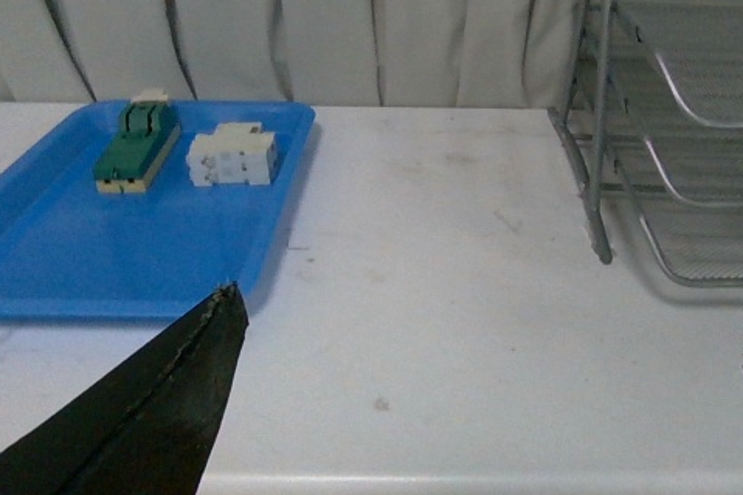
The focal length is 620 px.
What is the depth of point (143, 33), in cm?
68.9
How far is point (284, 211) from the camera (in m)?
0.569
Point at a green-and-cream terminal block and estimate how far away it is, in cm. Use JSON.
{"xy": [137, 148], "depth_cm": 60.0}
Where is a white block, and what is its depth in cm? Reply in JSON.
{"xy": [231, 157], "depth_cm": 58.4}
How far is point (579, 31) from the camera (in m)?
0.627
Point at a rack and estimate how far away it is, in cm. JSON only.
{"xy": [601, 93], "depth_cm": 52.6}
